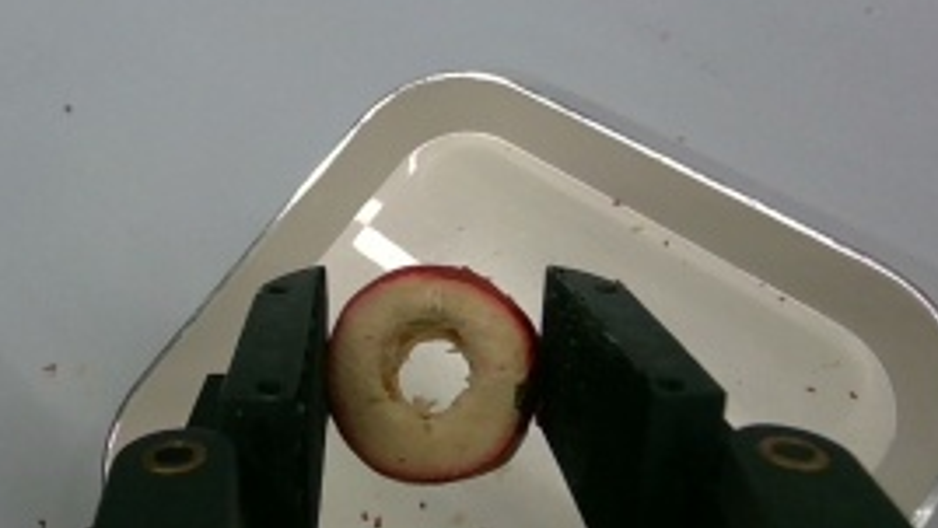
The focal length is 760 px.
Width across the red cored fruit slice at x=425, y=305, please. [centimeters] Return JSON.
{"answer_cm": 2.2}
